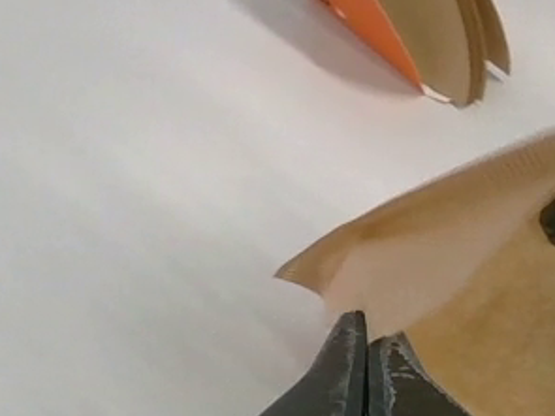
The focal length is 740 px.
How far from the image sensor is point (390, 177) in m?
0.512

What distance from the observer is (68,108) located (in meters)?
0.558

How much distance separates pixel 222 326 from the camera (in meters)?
0.483

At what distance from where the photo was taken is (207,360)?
0.475 meters

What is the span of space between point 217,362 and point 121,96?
0.210m

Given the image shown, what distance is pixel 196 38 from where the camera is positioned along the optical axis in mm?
571

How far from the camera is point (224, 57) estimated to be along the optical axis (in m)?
0.562

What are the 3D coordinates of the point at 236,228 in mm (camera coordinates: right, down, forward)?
(-27, 14, 508)

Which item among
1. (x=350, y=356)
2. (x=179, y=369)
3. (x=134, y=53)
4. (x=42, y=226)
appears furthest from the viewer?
(x=134, y=53)

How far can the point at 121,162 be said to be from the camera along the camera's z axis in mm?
536

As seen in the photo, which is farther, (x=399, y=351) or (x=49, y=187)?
(x=49, y=187)

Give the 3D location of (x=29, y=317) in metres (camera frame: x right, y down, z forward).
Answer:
(-0.160, 0.072, 0.499)

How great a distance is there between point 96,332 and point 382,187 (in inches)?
8.37

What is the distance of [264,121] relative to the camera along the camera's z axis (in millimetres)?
538

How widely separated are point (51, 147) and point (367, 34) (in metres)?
0.239

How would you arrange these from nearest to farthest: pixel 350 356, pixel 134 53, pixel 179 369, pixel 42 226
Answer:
pixel 350 356 → pixel 179 369 → pixel 42 226 → pixel 134 53

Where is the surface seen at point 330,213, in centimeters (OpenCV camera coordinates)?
(3.7, 0.4, 50.6)

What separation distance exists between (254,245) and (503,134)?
7.64 inches

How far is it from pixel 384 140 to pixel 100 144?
202 millimetres

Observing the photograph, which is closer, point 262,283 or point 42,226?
point 262,283

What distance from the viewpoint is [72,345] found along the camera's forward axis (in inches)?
19.24

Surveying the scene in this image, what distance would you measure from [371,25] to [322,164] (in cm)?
10.2

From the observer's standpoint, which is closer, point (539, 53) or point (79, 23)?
point (539, 53)
